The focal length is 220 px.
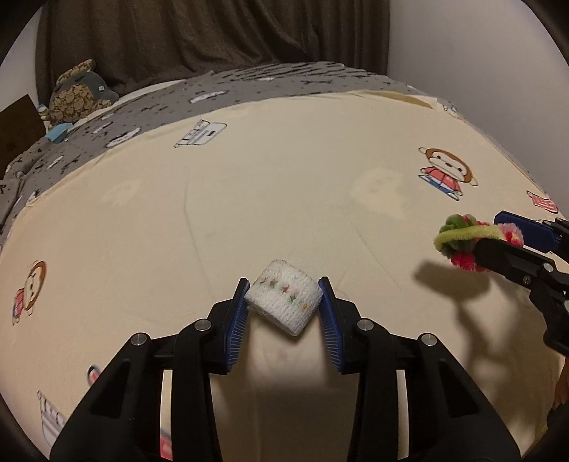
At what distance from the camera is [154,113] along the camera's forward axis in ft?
1.381

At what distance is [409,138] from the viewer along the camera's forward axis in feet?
0.882

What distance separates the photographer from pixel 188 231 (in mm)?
167

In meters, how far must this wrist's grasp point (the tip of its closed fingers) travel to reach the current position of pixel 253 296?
0.038

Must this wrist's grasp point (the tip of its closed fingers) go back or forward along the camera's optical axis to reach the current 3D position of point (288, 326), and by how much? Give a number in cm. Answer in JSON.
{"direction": "back", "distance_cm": 4.0}

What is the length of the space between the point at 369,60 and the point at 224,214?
1691 mm

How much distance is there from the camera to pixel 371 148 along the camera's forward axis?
24.4 centimetres

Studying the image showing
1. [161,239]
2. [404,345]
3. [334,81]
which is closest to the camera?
[404,345]

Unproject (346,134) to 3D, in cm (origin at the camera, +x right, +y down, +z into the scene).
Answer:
(8.2, -12.8, 26.7)

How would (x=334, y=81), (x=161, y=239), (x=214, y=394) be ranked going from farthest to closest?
(x=334, y=81) > (x=161, y=239) > (x=214, y=394)

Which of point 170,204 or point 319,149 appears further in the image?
point 319,149

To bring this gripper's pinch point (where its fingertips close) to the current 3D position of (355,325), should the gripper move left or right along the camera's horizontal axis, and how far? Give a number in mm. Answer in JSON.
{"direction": "right", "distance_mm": 28}

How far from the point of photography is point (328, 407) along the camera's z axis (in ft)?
0.279

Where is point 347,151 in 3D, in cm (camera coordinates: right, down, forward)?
(7.4, -9.2, 23.8)

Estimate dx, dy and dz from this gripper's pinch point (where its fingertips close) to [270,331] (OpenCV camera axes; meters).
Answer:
(-0.008, 0.024, -0.015)

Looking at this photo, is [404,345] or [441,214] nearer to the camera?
[404,345]

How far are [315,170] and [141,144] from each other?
29.7 cm

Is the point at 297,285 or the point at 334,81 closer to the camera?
the point at 297,285

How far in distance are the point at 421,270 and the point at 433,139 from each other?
265 millimetres

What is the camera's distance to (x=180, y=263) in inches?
5.80

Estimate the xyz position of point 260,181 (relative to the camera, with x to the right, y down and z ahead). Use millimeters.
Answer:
(-23, -46, 204)

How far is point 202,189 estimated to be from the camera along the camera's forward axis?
20.2 centimetres

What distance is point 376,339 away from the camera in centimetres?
6.7

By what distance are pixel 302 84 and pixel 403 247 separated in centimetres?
48.6

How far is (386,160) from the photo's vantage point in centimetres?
22.7

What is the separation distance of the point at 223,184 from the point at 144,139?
9.64 inches

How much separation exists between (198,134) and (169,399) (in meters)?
0.322
